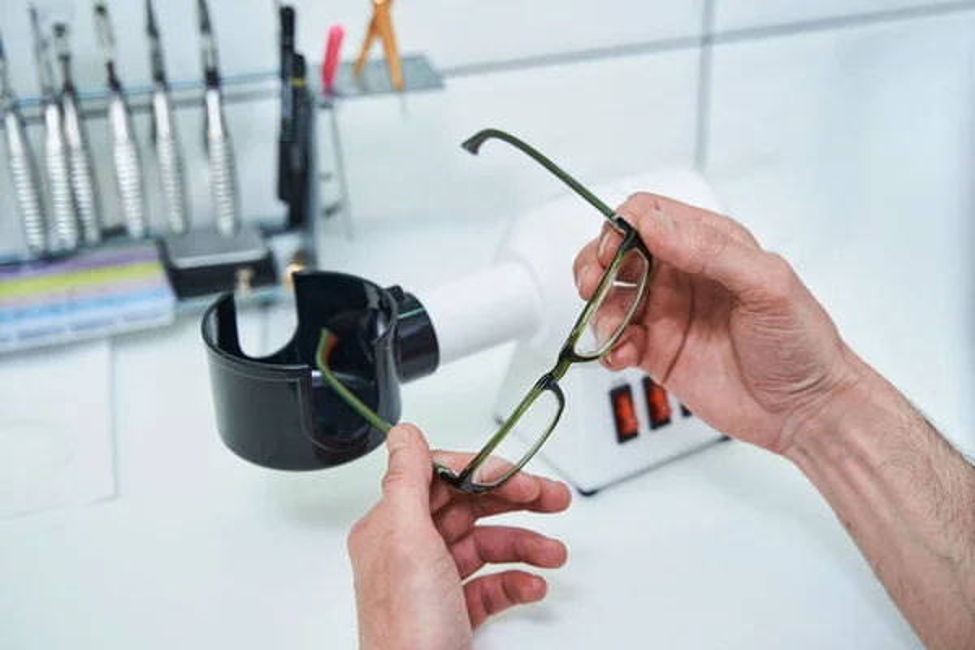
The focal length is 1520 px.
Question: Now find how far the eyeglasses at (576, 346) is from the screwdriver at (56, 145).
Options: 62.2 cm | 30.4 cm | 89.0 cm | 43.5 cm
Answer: 30.4 cm

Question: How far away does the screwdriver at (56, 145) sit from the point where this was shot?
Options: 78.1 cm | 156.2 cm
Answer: 78.1 cm

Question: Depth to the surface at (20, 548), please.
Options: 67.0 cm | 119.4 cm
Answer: 67.0 cm

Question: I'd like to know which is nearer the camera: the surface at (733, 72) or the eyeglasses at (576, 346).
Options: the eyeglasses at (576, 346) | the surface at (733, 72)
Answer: the eyeglasses at (576, 346)

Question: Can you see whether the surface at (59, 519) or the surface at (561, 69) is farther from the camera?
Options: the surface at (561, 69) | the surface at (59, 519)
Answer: the surface at (561, 69)

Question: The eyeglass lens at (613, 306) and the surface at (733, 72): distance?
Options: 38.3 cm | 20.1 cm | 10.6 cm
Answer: 38.3 cm

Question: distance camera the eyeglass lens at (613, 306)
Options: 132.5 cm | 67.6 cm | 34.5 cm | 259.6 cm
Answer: 67.6 cm

